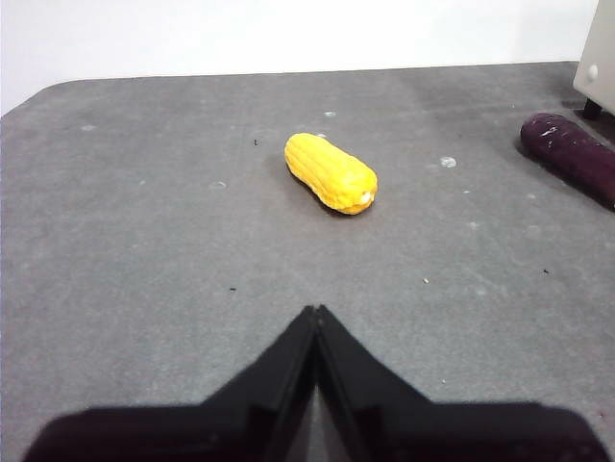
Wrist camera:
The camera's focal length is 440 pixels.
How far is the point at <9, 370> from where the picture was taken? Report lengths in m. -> That's 0.248 m.
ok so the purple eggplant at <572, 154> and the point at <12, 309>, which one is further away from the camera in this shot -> The purple eggplant at <572, 154>, it's more distant.
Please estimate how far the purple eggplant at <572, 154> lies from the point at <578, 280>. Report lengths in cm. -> Around 14.9 cm, point to point.
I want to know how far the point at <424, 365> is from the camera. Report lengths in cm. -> The depth is 24.7 cm.
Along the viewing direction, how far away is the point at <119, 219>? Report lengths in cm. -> It's about 37.1 cm away.
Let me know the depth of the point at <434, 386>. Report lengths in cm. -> 23.5 cm from the camera.
